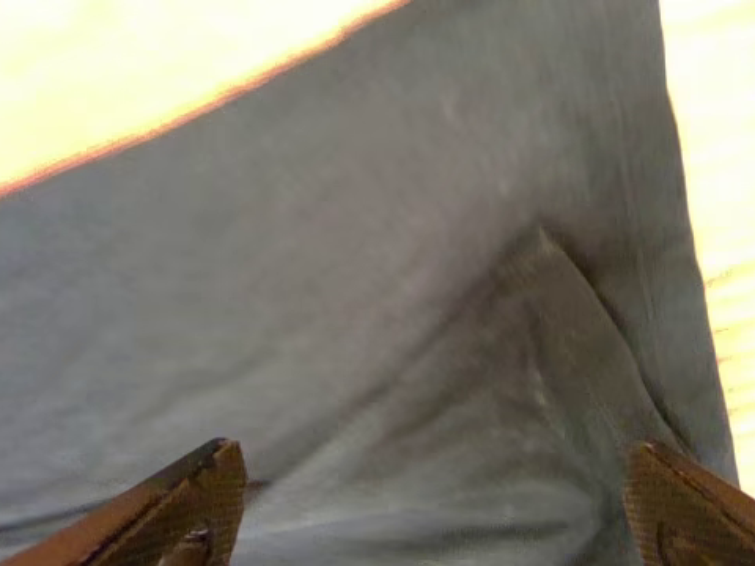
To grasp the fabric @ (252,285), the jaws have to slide left.
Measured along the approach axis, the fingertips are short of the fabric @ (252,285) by 13.4 centimetres.
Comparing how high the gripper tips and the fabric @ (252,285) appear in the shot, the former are lower.
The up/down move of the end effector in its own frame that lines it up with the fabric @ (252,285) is 2.5 centimetres down.
